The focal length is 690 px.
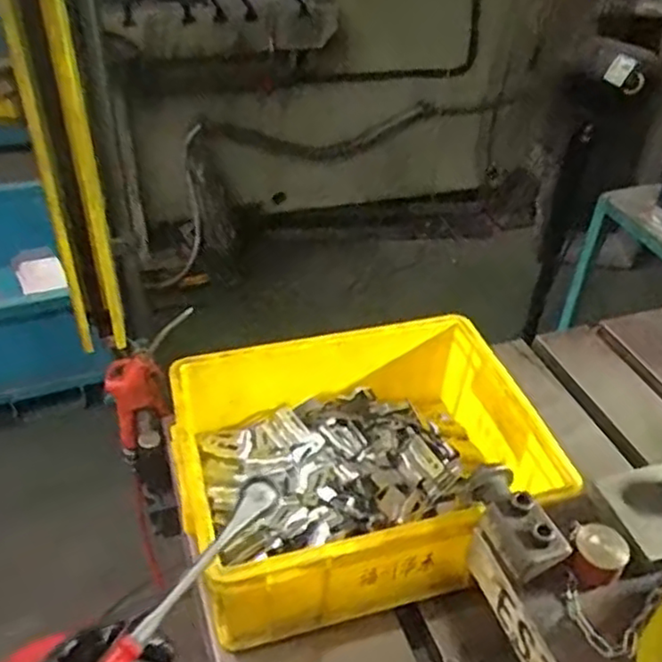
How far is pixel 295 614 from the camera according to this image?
61.8cm

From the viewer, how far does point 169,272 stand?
2679 millimetres

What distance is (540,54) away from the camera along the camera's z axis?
171.1 cm

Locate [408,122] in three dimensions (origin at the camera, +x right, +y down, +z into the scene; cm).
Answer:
(30.8, -82.8, 271.6)

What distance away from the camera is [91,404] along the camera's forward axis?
7.320 feet

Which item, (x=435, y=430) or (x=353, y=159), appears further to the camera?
(x=353, y=159)

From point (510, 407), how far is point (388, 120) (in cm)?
222.3

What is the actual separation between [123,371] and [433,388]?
369mm

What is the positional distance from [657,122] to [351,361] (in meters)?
1.83

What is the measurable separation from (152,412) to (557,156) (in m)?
1.69

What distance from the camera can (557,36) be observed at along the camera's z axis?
5.558 ft

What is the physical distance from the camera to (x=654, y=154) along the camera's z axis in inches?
91.17

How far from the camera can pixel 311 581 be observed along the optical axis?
573mm

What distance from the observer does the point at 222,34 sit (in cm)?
216.9

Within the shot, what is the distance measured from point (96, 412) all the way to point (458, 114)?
5.598ft

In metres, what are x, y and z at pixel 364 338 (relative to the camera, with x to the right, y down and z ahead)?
(0.037, 0.008, 0.757)

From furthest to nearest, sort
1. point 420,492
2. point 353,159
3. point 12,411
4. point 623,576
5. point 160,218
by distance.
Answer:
1. point 353,159
2. point 160,218
3. point 12,411
4. point 420,492
5. point 623,576

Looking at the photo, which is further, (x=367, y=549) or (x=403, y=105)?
(x=403, y=105)

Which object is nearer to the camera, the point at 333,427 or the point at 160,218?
the point at 333,427

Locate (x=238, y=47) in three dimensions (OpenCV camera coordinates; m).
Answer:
(-0.301, -0.920, 2.224)

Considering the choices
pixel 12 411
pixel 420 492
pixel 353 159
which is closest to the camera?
pixel 420 492

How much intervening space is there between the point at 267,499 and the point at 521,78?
1.64 m

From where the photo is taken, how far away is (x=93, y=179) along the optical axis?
0.71 m
